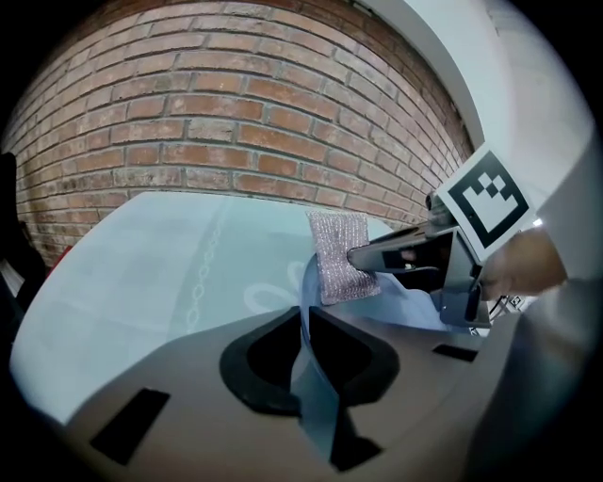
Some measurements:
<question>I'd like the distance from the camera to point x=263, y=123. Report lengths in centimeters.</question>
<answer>27.1 centimeters</answer>
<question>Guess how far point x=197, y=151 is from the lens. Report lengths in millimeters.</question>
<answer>256 millimeters</answer>
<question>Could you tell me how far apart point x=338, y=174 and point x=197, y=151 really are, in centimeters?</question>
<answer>38.6 centimeters</answer>
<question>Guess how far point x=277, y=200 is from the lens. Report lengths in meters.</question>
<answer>0.394 meters</answer>
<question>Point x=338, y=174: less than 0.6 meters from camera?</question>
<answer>yes</answer>
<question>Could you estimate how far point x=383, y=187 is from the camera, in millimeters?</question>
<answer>482 millimeters</answer>
